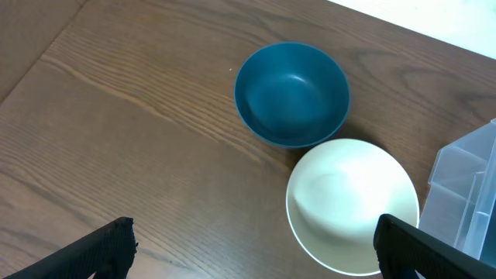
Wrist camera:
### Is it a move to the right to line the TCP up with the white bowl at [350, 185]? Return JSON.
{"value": true}

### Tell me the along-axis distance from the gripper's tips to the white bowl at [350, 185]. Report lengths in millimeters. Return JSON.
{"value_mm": 245}

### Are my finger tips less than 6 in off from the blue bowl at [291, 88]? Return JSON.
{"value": false}

